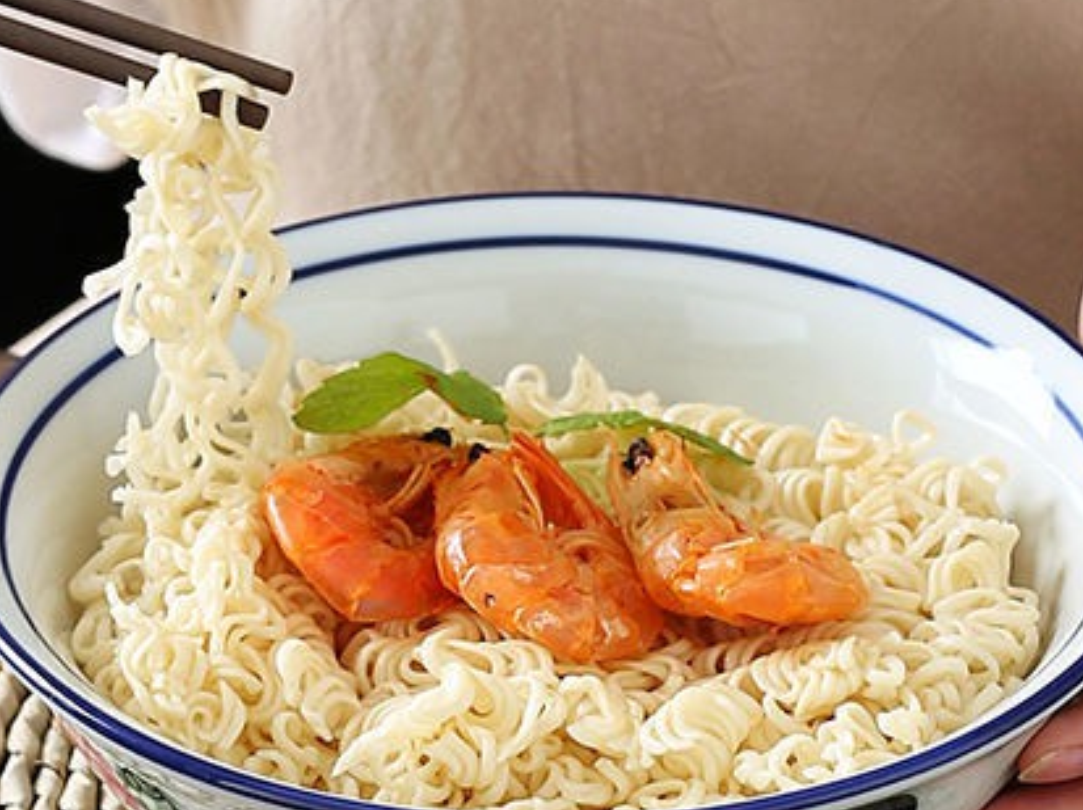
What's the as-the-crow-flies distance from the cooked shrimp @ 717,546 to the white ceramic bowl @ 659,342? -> 0.096 metres.
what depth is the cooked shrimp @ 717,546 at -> 0.712 metres.
